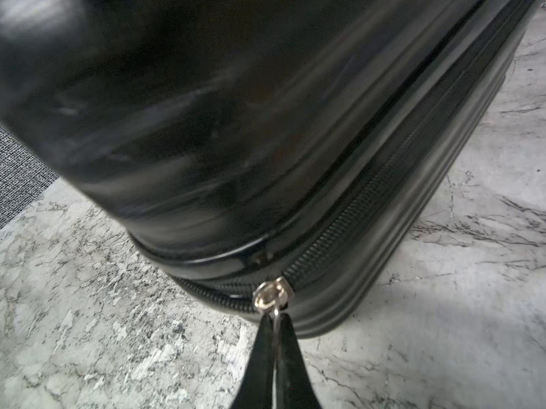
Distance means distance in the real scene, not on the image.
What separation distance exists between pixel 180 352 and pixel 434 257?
0.752ft

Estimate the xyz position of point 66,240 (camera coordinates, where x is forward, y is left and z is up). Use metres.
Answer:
(0.391, 0.347, -0.056)

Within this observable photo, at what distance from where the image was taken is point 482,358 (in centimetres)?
13.9

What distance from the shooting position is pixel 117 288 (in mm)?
285

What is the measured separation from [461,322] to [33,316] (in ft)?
1.545

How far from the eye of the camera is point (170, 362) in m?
0.208

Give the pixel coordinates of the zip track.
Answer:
(346, 218)

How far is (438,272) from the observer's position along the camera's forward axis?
0.567 ft

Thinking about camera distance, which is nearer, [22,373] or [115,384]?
[115,384]

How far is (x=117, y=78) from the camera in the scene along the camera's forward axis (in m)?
0.047

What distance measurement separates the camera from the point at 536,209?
0.173 metres

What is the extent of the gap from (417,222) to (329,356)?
127 millimetres

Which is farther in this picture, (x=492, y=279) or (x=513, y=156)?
(x=513, y=156)

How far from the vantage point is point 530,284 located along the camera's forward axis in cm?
15.0

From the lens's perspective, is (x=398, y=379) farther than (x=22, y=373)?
No

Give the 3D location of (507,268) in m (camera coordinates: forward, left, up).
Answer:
(0.159, -0.165, -0.042)

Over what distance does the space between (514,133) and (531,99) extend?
0.175 feet

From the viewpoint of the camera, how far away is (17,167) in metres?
0.527
